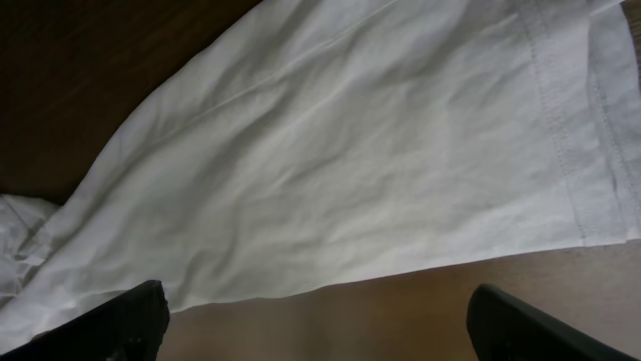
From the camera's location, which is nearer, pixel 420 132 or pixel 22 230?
pixel 420 132

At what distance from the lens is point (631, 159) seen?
6.86 inches

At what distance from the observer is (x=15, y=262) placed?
30.2cm

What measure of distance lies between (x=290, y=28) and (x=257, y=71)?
0.099 feet

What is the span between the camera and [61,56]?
0.193 metres

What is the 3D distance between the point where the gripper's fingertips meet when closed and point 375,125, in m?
0.118

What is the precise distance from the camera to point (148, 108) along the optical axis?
0.673 feet

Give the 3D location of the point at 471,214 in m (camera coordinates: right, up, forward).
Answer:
(0.100, -0.023, 0.211)

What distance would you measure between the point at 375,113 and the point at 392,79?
0.068 feet

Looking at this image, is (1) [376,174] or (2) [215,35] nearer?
(2) [215,35]

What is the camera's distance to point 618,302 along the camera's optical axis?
0.233 meters

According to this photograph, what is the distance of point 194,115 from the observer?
0.666 feet

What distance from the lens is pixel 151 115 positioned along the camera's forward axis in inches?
8.19

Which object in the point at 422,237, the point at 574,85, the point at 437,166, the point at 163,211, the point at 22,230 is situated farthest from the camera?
the point at 22,230

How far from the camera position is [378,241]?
0.234 m

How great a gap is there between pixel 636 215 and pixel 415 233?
128 millimetres

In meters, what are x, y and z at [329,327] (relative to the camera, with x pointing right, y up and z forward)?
(0.011, -0.140, 0.306)

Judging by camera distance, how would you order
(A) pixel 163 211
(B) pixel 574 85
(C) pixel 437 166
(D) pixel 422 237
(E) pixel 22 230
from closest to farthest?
(B) pixel 574 85 → (C) pixel 437 166 → (D) pixel 422 237 → (A) pixel 163 211 → (E) pixel 22 230

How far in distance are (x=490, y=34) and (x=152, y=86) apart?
0.187 metres

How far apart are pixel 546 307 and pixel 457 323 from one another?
0.068 meters

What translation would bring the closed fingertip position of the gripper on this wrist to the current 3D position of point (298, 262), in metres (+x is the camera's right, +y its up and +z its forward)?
(-0.015, -0.031, 0.162)

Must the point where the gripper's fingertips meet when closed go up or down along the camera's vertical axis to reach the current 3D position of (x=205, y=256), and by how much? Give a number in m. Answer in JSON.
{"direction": "down", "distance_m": 0.029}

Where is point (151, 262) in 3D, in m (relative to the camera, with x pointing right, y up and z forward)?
(-0.146, -0.073, 0.285)

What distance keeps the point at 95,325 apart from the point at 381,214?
0.178m

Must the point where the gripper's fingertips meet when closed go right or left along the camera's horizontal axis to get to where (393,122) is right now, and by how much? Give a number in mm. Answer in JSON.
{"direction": "right", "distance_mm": 43}

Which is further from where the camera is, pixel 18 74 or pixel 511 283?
pixel 511 283

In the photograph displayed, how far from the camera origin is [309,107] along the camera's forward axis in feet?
0.604
